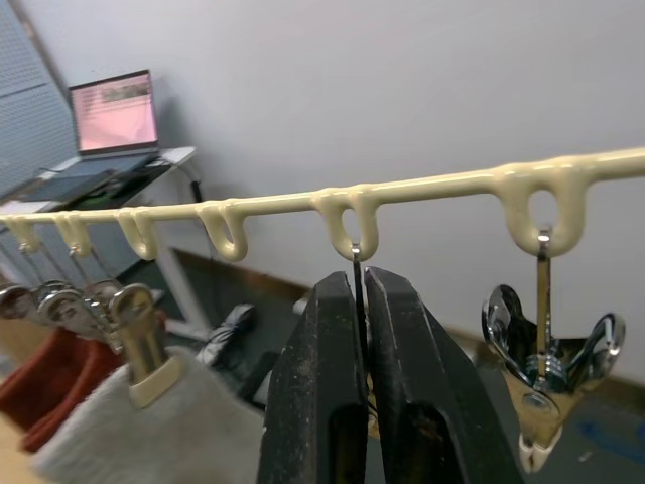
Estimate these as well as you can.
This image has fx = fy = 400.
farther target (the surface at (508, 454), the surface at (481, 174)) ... surface at (481, 174)
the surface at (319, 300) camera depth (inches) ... 3.2
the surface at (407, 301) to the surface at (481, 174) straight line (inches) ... 1.3
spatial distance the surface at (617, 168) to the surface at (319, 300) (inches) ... 2.6
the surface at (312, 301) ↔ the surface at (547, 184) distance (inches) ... 2.2
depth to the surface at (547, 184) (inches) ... 3.2
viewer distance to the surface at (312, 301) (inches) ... 3.2
